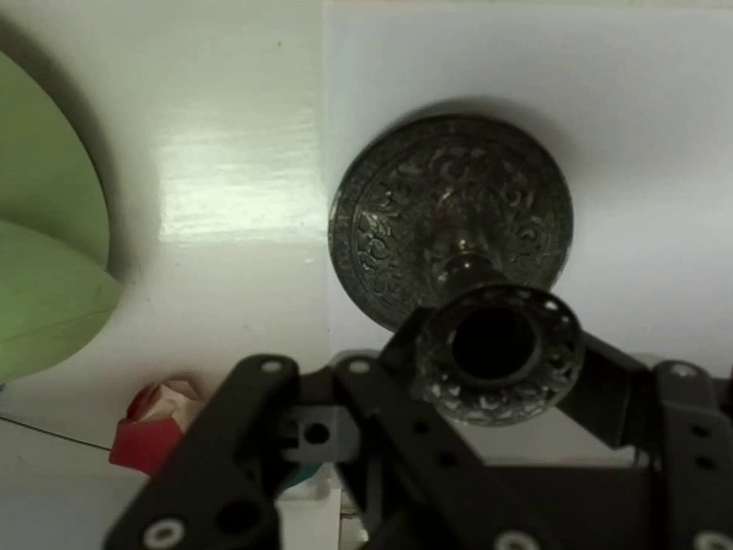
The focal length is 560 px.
Which of pixel 593,82 or pixel 348,360 is the shorter distance from the camera? Reply in plain English.
=> I'd say pixel 348,360.
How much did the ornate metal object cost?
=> Can't tell from the photo
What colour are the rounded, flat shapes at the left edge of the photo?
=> Light green
Does pixel 462,448 lie farther from the camera than the small metal candlestick at 450,221?
=> no
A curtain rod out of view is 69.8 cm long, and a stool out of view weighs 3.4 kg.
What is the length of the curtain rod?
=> 69.8 cm
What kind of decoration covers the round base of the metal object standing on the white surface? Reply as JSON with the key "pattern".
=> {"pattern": "ornate scrolling floral relief"}
Camera-to-white sheet at 690,205 range? Reply in plain English.
=> It's 22.5 centimetres away.
